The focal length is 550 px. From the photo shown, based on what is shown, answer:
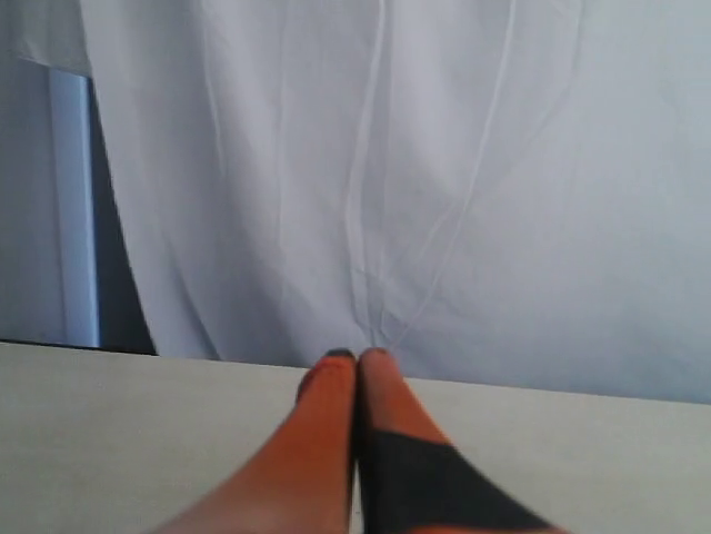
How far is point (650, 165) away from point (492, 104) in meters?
0.235

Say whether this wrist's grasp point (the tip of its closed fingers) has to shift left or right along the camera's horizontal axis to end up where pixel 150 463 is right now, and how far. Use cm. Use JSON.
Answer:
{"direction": "left", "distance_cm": 18.7}

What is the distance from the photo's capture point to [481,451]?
0.589 metres

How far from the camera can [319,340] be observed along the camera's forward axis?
0.833 metres

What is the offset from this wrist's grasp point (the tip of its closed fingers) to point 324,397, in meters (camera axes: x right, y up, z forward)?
(-0.006, 0.006, -0.027)

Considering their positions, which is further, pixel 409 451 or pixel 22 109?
pixel 22 109

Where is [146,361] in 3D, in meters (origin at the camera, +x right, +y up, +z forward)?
(-0.249, -0.143, 0.663)

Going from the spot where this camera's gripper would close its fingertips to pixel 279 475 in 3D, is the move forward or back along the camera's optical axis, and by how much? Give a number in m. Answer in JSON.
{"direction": "back", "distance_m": 0.050}

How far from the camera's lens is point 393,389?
0.315ft

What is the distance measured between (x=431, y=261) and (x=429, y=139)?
0.180 m

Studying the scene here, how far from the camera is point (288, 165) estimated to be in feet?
2.432

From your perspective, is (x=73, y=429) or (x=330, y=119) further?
(x=330, y=119)

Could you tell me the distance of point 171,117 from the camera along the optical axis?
72.4 cm

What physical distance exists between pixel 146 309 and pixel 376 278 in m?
0.333

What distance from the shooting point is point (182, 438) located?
1.779 ft

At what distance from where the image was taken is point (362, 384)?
0.326ft

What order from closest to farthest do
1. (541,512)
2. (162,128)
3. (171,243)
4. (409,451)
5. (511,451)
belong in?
(409,451) < (541,512) < (511,451) < (162,128) < (171,243)

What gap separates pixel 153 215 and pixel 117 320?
0.293 meters

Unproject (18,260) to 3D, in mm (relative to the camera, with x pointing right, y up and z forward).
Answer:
(-543, -30, 898)

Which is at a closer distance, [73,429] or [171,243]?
[73,429]

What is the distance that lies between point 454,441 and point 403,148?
1.220 feet

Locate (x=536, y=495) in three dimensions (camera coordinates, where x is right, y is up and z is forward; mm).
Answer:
(178, -246, 537)

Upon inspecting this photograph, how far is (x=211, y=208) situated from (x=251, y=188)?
69mm

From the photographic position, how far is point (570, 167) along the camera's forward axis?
0.750 meters

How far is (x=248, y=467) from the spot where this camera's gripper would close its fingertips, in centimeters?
5.0

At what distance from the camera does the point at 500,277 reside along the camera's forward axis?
811 millimetres

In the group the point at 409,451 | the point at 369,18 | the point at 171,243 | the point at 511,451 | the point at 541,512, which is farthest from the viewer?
the point at 171,243
